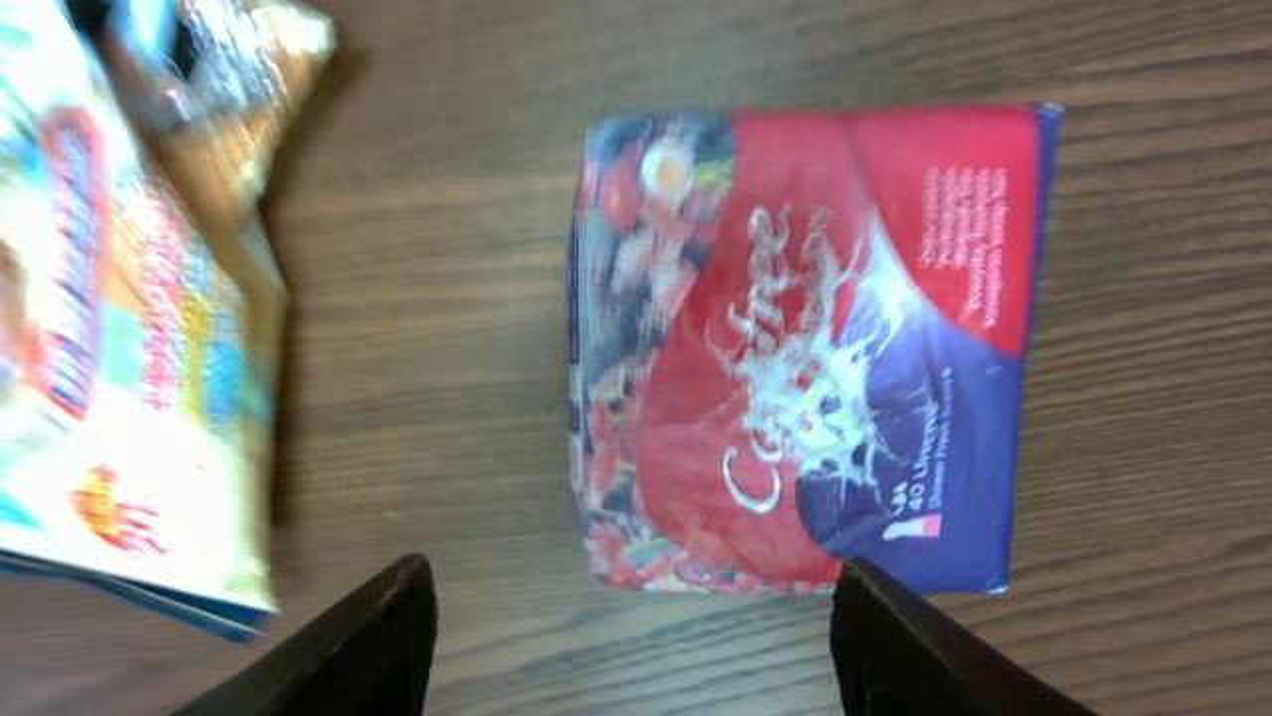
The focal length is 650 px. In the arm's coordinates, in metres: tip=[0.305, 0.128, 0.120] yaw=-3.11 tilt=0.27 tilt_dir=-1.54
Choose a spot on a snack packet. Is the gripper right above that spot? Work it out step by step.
Snack packet: at (144, 301)
Where the gripper would land: (631, 445)
Gap right in the picture ≈ -0.135 m
Gap up in the picture ≈ 0.035 m
Picture right, in the arm's axes = (cos(yaw), sin(yaw)) = (cos(-3.11), sin(-3.11)) = (-1.000, -0.032)
Picture up, in the arm's axes = (-sin(yaw), cos(yaw)) = (0.032, -1.000)
Move = gap right * picture right + gap up * picture up = -0.135 * (-1.000, -0.032) + 0.035 * (0.032, -1.000) = (0.136, -0.031) m
Goal = tip + move = (0.305, 0.128) + (0.136, -0.031) = (0.441, 0.097) m
Distance to move = sqrt(0.136^2 + (-0.031)^2) = 0.139 m
Lined up (within 0.02 m)? 0.139 >= 0.02, so no
